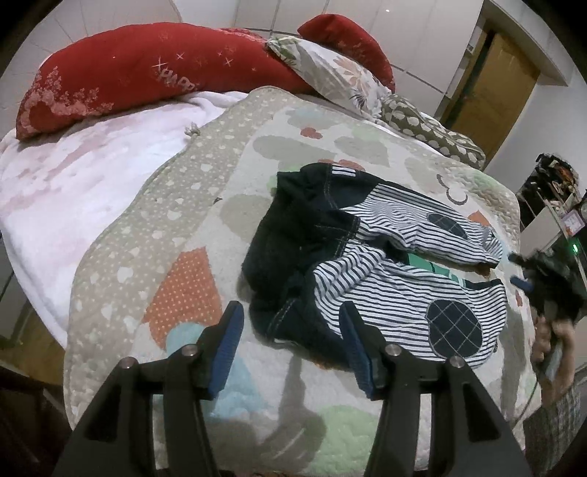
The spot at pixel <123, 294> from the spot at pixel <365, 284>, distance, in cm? 23.7
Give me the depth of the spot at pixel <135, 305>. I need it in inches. 6.0
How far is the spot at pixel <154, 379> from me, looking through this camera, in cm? 6.0
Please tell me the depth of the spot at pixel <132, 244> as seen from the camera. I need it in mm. 185
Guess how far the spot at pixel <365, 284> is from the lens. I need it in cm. 23.0
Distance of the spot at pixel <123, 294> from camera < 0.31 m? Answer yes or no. yes
